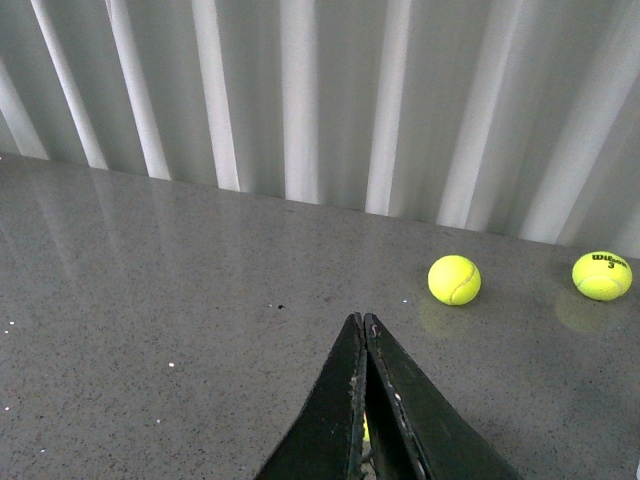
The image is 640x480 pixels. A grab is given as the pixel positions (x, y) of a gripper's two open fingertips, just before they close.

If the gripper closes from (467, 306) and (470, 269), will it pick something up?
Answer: Yes

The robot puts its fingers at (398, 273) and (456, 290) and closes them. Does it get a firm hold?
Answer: No

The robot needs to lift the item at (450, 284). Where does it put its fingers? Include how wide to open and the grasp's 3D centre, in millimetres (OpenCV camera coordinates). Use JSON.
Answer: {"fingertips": [[425, 271], [484, 289]], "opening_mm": 77, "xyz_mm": [178, 46, 528]}

